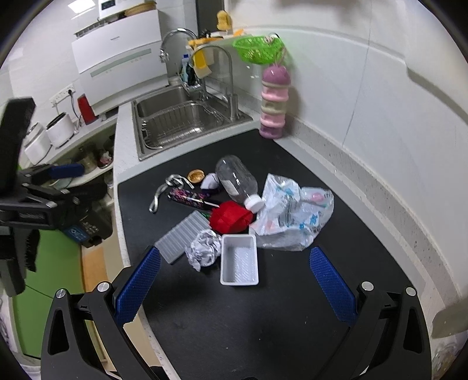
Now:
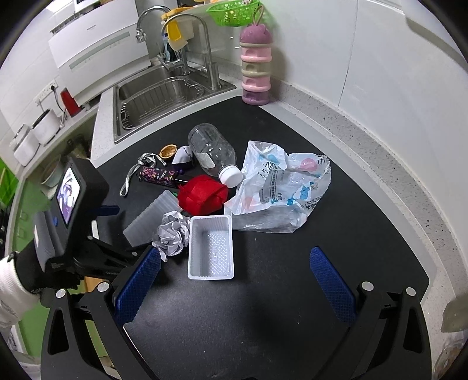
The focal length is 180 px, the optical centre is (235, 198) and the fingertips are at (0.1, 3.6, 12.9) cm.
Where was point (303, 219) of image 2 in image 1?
[310, 240]
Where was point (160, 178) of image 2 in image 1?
[190, 200]
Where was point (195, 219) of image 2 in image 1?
[226, 236]
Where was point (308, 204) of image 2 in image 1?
[315, 228]
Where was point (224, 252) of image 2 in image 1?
[249, 264]
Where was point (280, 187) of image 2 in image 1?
[293, 214]
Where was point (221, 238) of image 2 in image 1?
[245, 253]
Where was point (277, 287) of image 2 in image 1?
[290, 294]
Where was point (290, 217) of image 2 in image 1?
[300, 238]
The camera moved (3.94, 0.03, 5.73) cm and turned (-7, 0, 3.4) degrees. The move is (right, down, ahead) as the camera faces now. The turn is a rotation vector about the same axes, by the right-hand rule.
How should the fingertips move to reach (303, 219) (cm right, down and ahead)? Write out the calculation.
Same point in image 1: (310, 240)
Lens distortion: small
With the camera's turn undone = (310, 240) rotated by (7, 0, -3.4) degrees = (310, 213)
Parallax in x = 310 - 303 = 7 px, too small to triangulate
Depth by eye ≈ 22.5 cm
Right of the camera ≈ 8.9 cm
Down from the camera ≈ 2.8 cm
Offset = (right, down, depth) - fingertips = (8.9, 2.8, 22.5) - (0.1, 3.6, 12.9) = (8.8, -0.8, 9.6) cm
Between the fingers? no
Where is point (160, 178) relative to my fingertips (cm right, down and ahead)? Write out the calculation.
Same point in image 1: (190, 200)
Lens distortion: too large to triangulate
Depth by eye ≈ 28.6 cm
Right of the camera ≈ -12.8 cm
Down from the camera ≈ -3.4 cm
Offset = (right, down, depth) - fingertips = (-12.8, -3.4, 28.6) - (0.1, 3.6, 12.9) = (-12.9, -7.0, 15.7) cm
Between the fingers? no
